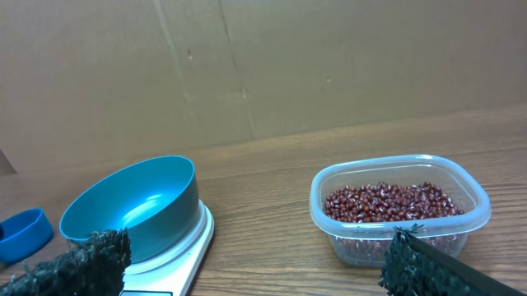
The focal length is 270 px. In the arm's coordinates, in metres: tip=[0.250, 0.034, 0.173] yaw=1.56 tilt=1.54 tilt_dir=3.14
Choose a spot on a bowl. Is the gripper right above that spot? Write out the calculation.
Bowl: at (143, 200)
Going straight down, the gripper lands: below the image
Error right in the image ≈ -0.220 m
Error up in the image ≈ 0.262 m
Image right, in the arm's axes = (cos(yaw), sin(yaw)) = (cos(1.56), sin(1.56)) = (0.011, 1.000)
Image up, in the arm's axes = (-sin(yaw), cos(yaw)) = (-1.000, 0.011)
Move = error right × image right + error up × image up = -0.220 × (0.011, 1.000) + 0.262 × (-1.000, 0.011) = (-0.264, -0.217) m
Target = tip + move = (0.250, 0.034) + (-0.264, -0.217) = (-0.014, -0.183) m
Distance to move = √((-0.264)² + (-0.217)²) = 0.342 m
Lined up (within 0.02 m)? 0.342 ≥ 0.02, so no
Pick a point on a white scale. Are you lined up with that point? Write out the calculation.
White scale: at (158, 276)
Going straight down, the gripper lands: below the image
Error right in the image ≈ -0.158 m
Error up in the image ≈ 0.136 m
Image right, in the arm's axes = (cos(yaw), sin(yaw)) = (cos(1.56), sin(1.56)) = (0.011, 1.000)
Image up, in the arm's axes = (-sin(yaw), cos(yaw)) = (-1.000, 0.011)
Move = error right × image right + error up × image up = -0.158 × (0.011, 1.000) + 0.136 × (-1.000, 0.011) = (-0.138, -0.157) m
Target = tip + move = (0.250, 0.034) + (-0.138, -0.157) = (0.112, -0.123) m
Distance to move = √((-0.138)² + (-0.157)²) = 0.209 m
Lined up (within 0.02 m)? 0.209 ≥ 0.02, so no
